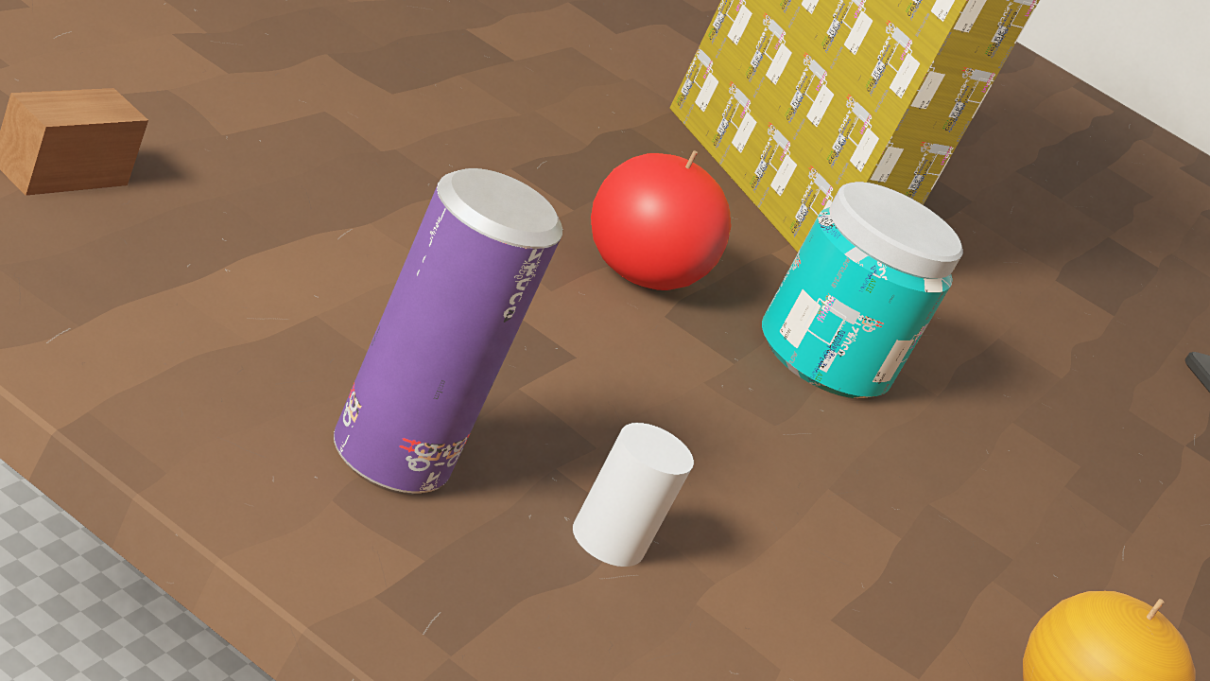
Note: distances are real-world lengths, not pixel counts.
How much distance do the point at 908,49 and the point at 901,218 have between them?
0.139 metres

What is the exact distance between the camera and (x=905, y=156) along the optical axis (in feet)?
3.606

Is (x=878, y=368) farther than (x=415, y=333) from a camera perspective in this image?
Yes

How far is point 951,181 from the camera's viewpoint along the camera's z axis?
1.383m

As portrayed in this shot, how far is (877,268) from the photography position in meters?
0.962

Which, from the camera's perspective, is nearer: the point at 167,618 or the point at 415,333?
the point at 415,333

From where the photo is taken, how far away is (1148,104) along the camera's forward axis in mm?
1776

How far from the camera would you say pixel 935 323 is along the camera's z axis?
114.3 cm

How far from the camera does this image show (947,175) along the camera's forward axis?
139.0 cm

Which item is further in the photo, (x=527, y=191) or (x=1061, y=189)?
(x=1061, y=189)

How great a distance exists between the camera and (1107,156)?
1612mm

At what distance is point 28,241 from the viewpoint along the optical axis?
0.802 m

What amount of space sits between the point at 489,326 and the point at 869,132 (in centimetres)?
45.0

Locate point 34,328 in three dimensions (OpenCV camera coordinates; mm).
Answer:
(-236, -5, 751)

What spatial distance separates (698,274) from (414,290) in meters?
0.305

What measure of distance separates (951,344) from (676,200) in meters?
0.247

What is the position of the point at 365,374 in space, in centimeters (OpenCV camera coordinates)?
(-9.9, 1.4, 74.5)
